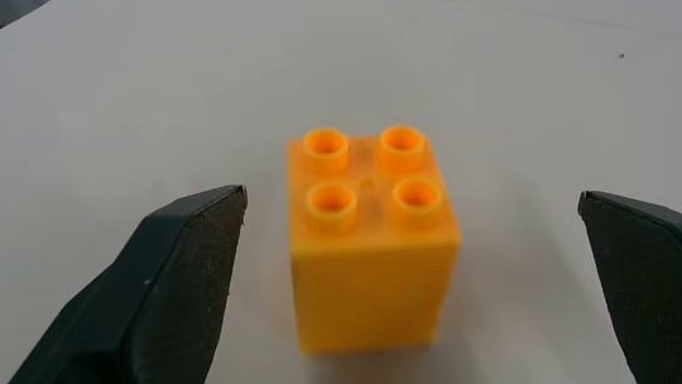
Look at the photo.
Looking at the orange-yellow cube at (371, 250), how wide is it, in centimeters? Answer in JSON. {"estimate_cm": 3.2}
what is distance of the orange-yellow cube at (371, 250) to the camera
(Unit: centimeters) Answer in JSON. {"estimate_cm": 9.4}
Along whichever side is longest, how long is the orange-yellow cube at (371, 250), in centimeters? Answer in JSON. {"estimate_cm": 4.9}
